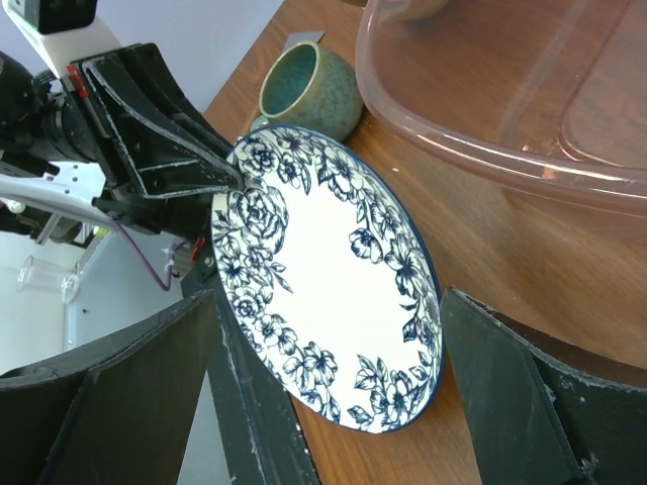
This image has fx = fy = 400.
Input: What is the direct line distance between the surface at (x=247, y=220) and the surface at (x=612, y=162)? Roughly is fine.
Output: 27 cm
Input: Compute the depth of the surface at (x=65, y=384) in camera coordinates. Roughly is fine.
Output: 6 cm
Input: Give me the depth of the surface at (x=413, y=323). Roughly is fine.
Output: 23 cm
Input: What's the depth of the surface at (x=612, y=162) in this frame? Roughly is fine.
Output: 27 cm
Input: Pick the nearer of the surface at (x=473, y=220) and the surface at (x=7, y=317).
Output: The surface at (x=473, y=220)
